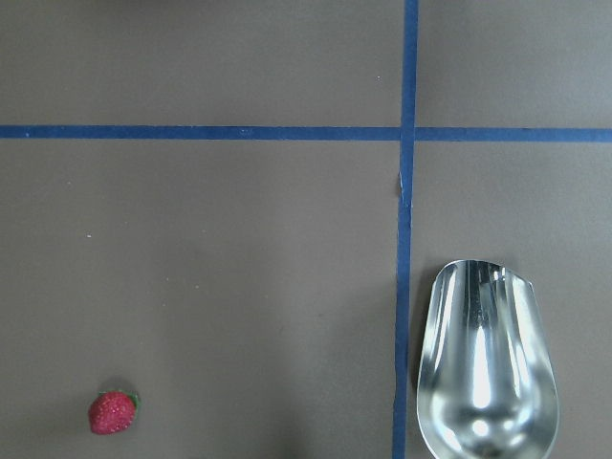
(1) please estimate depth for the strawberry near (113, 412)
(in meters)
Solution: About 0.323m
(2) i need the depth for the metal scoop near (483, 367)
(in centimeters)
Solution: About 32.3cm
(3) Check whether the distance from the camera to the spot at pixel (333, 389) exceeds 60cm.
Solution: No
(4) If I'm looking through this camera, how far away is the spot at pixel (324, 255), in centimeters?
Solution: About 33.6cm
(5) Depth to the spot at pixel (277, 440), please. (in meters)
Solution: About 0.346m
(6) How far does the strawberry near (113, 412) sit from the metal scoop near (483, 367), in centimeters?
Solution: About 27.3cm
